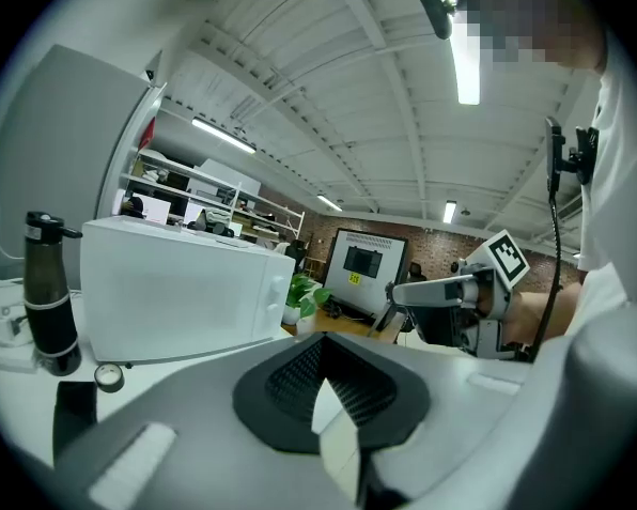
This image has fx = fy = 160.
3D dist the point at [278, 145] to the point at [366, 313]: 342.8 centimeters
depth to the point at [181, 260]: 22.6 centimeters
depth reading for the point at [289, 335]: 49.7 centimeters
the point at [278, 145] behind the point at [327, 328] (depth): 220.1 centimeters
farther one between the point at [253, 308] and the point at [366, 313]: the point at [366, 313]
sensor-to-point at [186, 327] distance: 24.5 centimeters
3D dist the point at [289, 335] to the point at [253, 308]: 20.0 centimeters
